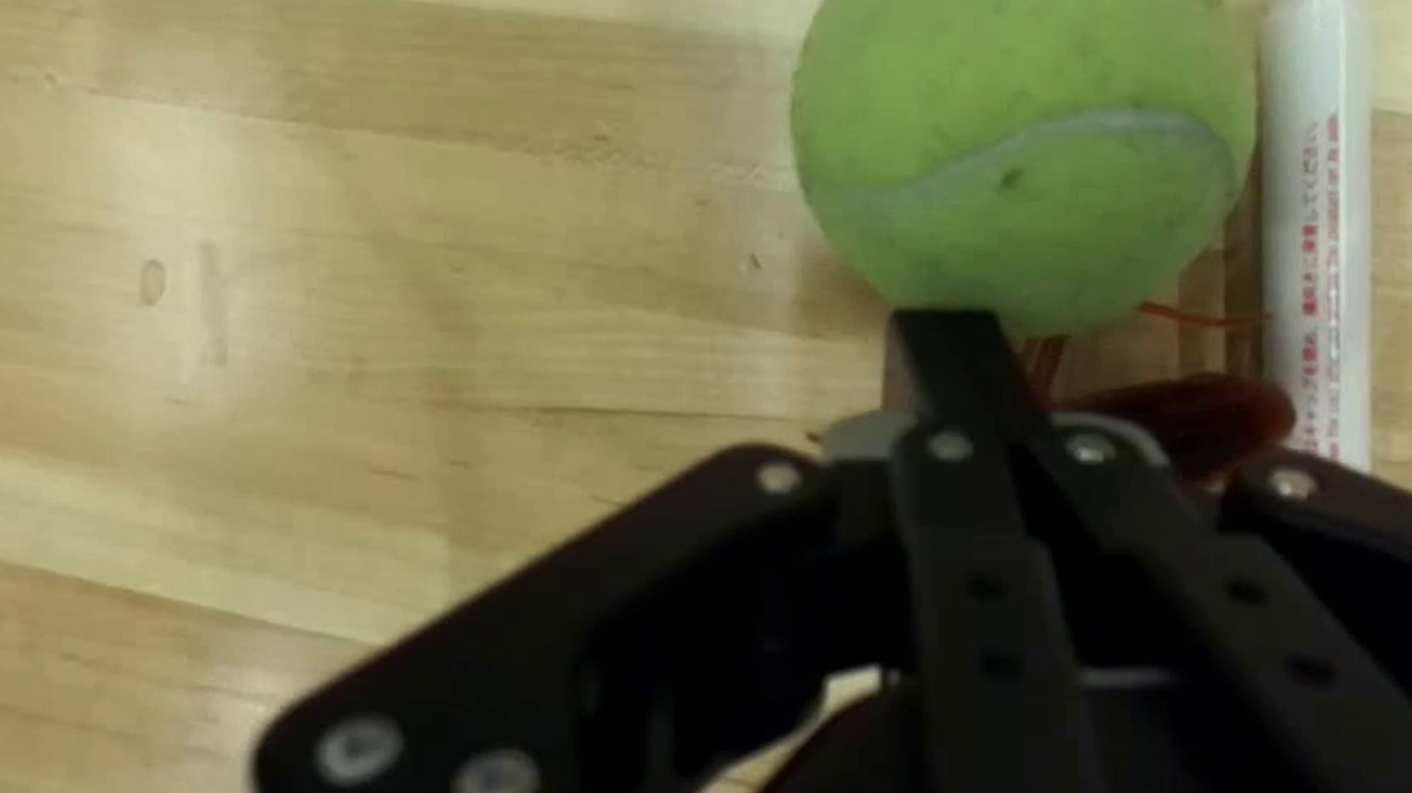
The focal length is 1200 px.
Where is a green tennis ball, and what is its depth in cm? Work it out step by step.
Location: (1025, 72)
Opposite edges: (792, 113), (1254, 113)
Size in pixels = 1254 - 792 = 462 px
Actual size ~ 5.7 cm
Depth = focal length * actual size / size in pixels = 1200 * 5.7 / 462 = 14.8 cm
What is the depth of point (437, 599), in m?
0.244
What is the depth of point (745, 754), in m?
0.114
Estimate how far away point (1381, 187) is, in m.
0.197
